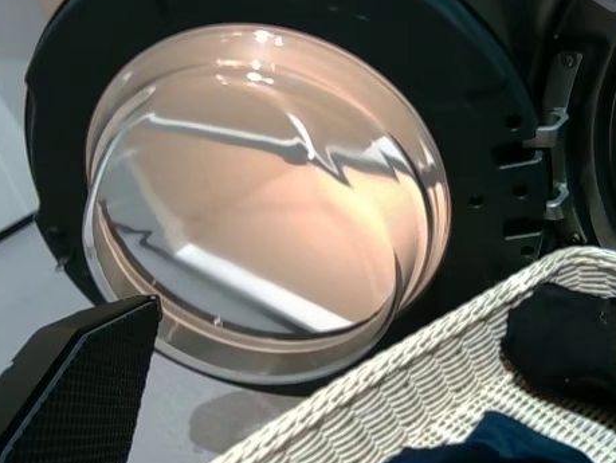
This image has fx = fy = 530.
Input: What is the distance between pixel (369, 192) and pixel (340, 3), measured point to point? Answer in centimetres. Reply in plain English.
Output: The Euclidean distance from pixel (369, 192) to pixel (340, 3) measures 11.9 centimetres.
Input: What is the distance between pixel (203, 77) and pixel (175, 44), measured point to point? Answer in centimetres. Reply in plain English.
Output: The Euclidean distance from pixel (203, 77) to pixel (175, 44) measures 3.4 centimetres.
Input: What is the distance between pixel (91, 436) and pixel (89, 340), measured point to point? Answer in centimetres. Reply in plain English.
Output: The Euclidean distance from pixel (91, 436) to pixel (89, 340) measures 1.5 centimetres.
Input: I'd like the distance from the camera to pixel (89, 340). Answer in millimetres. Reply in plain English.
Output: Pixel (89, 340) sits 81 millimetres from the camera.
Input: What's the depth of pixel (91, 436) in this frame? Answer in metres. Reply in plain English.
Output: In camera coordinates, pixel (91, 436) has a depth of 0.079 metres.
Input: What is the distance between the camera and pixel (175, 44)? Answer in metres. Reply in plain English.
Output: The z-distance from the camera to pixel (175, 44) is 0.353 metres.
